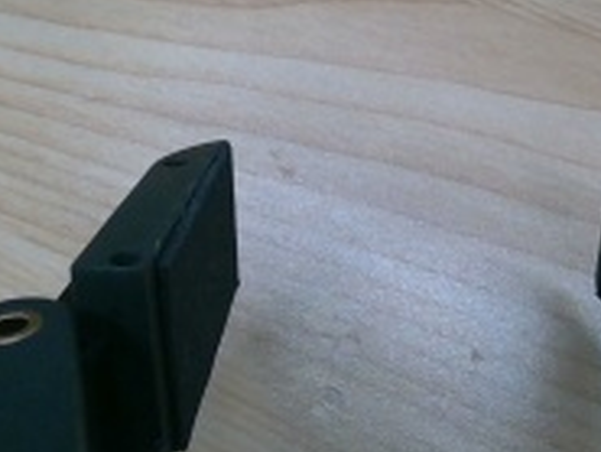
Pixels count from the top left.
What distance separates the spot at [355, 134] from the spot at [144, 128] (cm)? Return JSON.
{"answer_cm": 4.1}
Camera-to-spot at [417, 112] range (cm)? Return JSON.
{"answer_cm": 13.5}
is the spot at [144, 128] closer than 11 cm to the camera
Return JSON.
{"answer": false}
